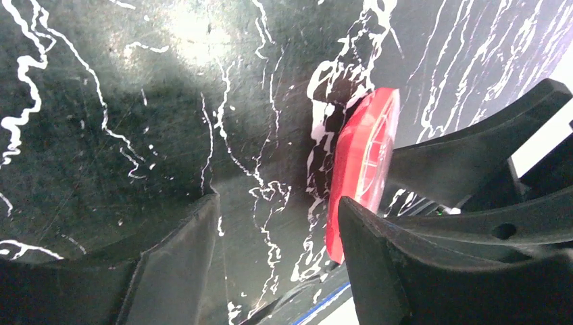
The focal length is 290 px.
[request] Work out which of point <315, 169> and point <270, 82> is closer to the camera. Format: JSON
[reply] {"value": "point <270, 82>"}
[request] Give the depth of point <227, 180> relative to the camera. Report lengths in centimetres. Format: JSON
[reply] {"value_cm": 15.0}
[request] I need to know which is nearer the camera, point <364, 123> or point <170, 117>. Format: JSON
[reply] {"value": "point <170, 117>"}
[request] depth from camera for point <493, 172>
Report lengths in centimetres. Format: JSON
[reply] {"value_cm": 18.7}
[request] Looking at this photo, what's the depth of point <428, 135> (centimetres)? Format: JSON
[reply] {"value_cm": 28.5}
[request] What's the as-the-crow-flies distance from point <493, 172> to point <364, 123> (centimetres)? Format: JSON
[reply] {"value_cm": 10.6}
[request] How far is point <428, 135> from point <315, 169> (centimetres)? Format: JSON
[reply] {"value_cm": 15.6}
